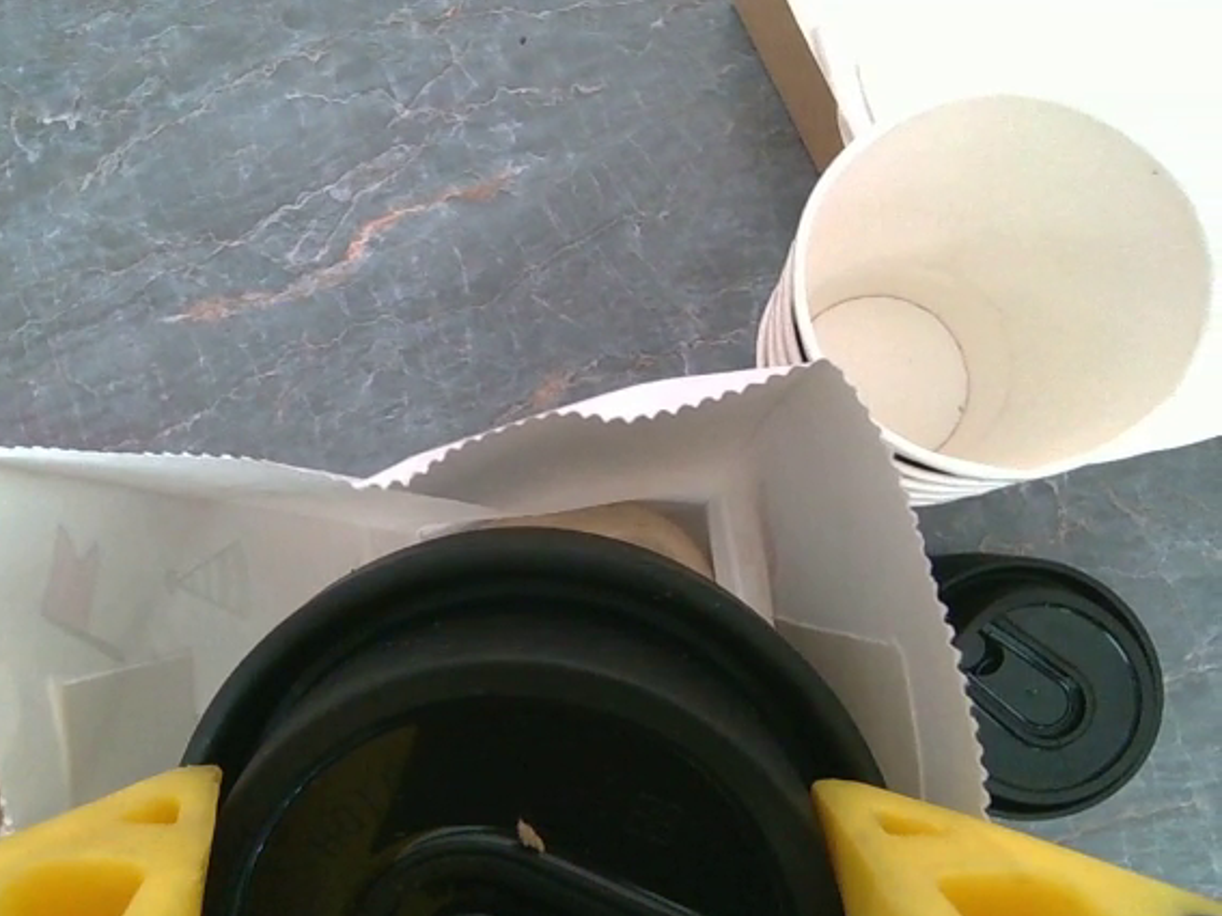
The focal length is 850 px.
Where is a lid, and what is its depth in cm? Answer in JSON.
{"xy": [1057, 654], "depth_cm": 27.4}
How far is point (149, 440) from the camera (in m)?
0.391
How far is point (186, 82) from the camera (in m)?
0.403
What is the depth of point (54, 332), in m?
0.401
